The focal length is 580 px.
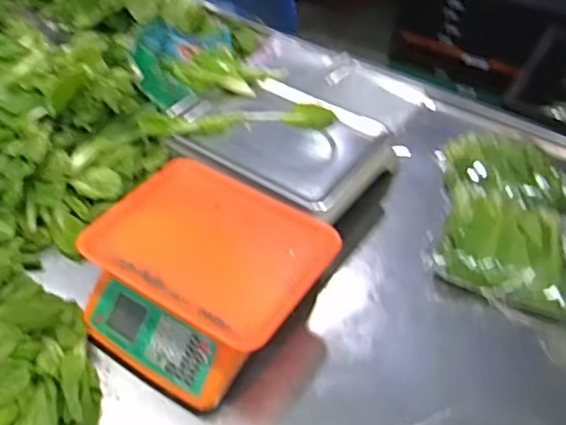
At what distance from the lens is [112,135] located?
936 millimetres

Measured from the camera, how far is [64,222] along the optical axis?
0.899 metres

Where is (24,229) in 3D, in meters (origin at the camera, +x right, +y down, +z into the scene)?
(-0.390, 0.026, 0.874)

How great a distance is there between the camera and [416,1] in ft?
5.271

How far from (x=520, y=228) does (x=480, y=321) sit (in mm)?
146

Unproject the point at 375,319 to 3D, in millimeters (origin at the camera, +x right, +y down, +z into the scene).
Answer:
(131, 152, 827)

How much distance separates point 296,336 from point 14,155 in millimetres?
498

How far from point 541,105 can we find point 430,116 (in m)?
0.331

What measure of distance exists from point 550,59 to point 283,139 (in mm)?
683

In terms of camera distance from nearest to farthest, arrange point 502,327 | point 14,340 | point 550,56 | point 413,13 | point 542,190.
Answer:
point 14,340, point 502,327, point 542,190, point 550,56, point 413,13

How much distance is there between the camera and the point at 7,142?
87.4 cm

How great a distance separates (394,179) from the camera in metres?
1.005

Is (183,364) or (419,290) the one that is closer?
(183,364)

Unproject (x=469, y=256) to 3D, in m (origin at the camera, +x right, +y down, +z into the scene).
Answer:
(0.258, 0.061, 0.803)

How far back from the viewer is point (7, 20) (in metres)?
1.112

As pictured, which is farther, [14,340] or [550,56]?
[550,56]

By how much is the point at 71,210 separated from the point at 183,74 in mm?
290

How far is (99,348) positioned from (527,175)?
0.683 metres

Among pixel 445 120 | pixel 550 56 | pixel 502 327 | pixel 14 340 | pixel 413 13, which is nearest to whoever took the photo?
pixel 14 340

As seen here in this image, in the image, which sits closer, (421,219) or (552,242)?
(552,242)

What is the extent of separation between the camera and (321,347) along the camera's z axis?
2.572 ft

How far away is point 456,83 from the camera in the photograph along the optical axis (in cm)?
161.1

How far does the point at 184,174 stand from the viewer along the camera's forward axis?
0.830m
